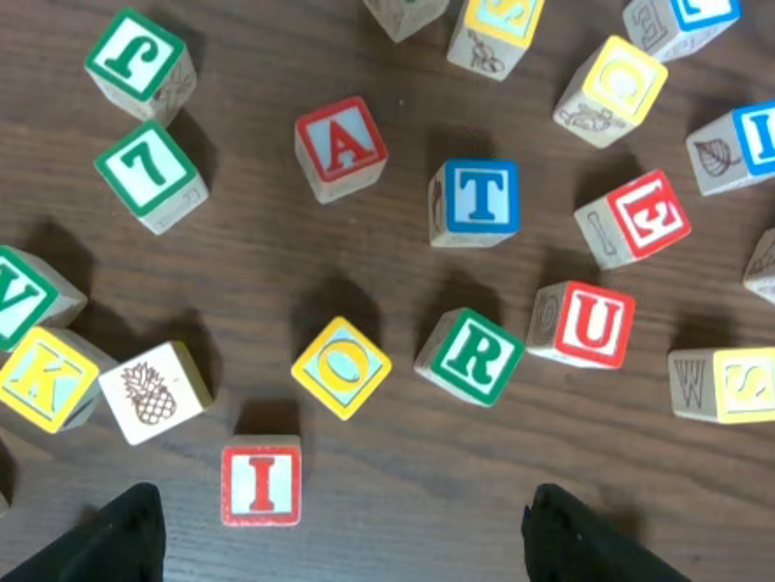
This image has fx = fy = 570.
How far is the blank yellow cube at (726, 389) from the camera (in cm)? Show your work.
Physical size ≈ 3.0 cm
Endpoints: (725, 348), (728, 422)
Size in the image = sqrt((728 - 725)^2 + (422 - 348)^2) = 74 px
Depth = focal length * physical size / size in the image = 570 * 3.0 / 74 = 23.1 cm
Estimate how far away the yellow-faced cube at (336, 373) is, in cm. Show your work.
Physical size ≈ 3.0 cm
Endpoints: (316, 397), (367, 339)
Size in the image = sqrt((367 - 316)^2 + (397 - 339)^2) = 77 px
Depth = focal length * physical size / size in the image = 570 * 3.0 / 77 = 22.2 cm
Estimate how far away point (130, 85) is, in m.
0.22
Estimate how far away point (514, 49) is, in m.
0.24
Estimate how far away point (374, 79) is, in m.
0.26
